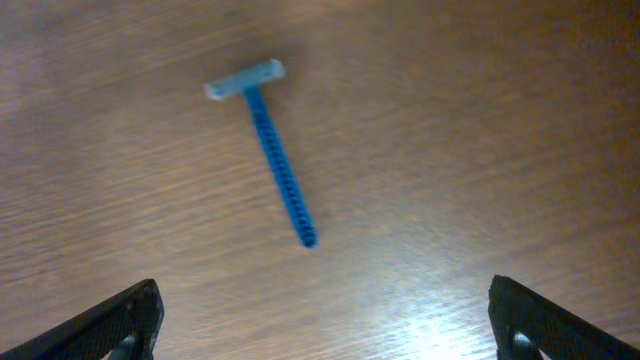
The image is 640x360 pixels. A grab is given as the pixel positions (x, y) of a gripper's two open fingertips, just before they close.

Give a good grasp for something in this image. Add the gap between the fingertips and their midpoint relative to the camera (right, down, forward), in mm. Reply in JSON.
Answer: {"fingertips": [[239, 60], [257, 109]], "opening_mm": 32, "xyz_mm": [-43, -59, 204]}

